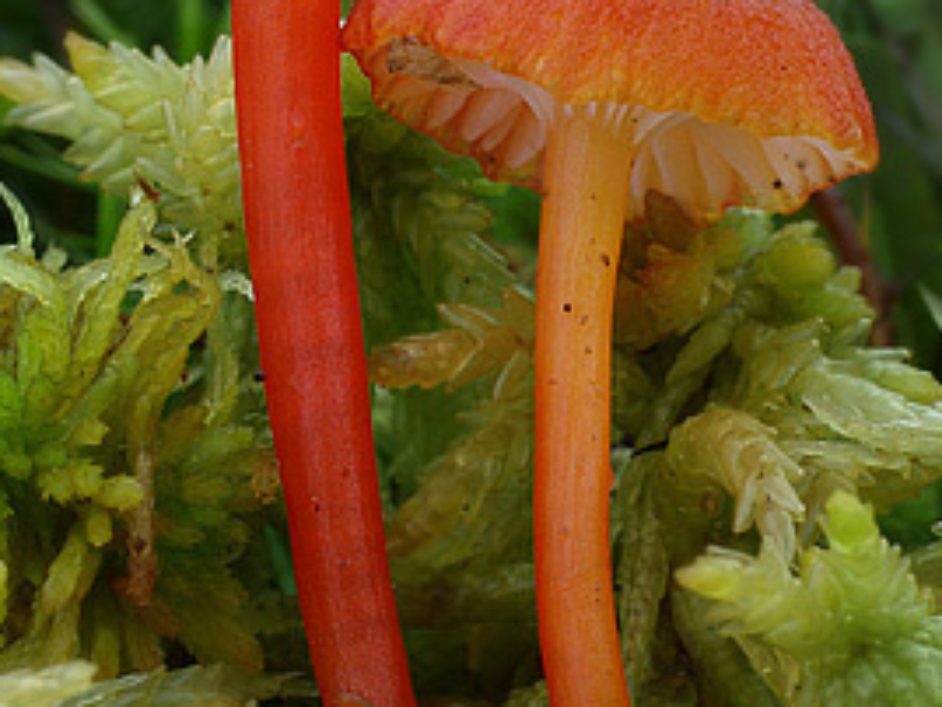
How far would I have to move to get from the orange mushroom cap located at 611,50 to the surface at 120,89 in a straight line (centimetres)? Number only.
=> 3.1
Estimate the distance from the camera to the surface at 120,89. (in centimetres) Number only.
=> 13.1
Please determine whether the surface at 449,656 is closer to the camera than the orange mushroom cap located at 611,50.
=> no
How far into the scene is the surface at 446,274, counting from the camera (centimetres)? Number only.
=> 13.1
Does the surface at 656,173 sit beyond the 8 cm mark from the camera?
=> yes
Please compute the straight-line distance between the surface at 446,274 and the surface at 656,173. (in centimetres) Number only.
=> 1.2
